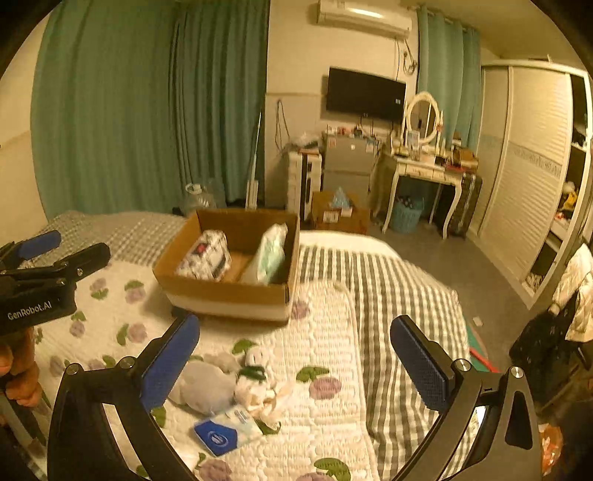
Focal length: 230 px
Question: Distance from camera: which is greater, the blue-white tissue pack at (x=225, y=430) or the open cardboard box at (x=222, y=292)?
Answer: open cardboard box

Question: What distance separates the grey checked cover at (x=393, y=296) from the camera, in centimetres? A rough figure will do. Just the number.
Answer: 39

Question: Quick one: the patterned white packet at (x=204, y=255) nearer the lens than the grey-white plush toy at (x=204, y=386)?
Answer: no

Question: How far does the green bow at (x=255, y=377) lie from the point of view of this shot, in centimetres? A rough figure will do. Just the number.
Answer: 28

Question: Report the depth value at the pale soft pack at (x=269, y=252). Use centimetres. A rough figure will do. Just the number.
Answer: 37

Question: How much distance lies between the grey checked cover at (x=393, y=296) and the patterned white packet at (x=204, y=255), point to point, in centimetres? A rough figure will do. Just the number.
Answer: 35

